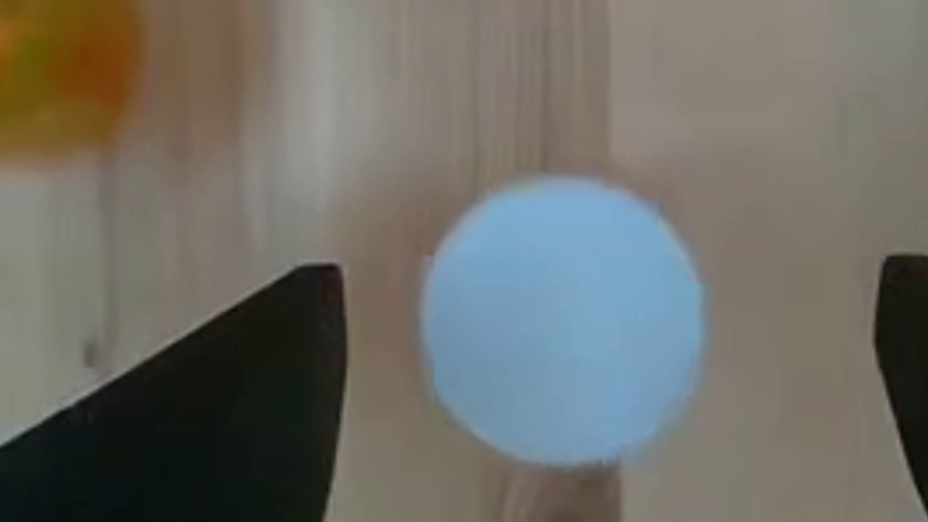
Measured across, the small white cap at 565,331 comes to 2.5 centimetres.
